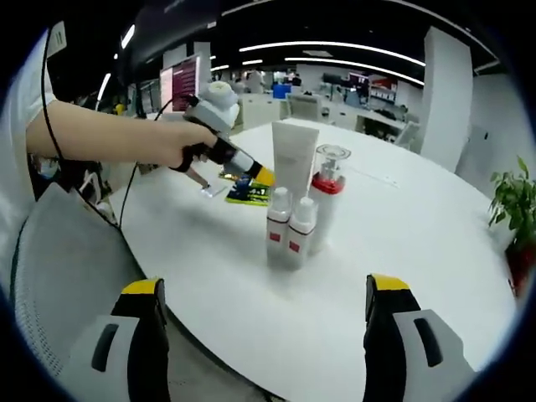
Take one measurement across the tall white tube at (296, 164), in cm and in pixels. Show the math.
Actual span ≈ 5.2 cm
Edges: (273, 160), (312, 167)
Apparent span = √((312 − 273)² + (167 − 160)²) = 40 px
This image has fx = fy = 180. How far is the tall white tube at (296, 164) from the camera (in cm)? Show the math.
Depth = focal length × actual span ÷ apparent span = 180 × 5.2 ÷ 40 = 23.4 cm
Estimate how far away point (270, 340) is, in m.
0.17
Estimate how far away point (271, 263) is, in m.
0.27
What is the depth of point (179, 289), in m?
0.22
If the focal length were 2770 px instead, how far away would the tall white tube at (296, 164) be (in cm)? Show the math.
Depth = focal length × actual span ÷ apparent span = 2770 × 5.2 ÷ 40 = 360.1 cm
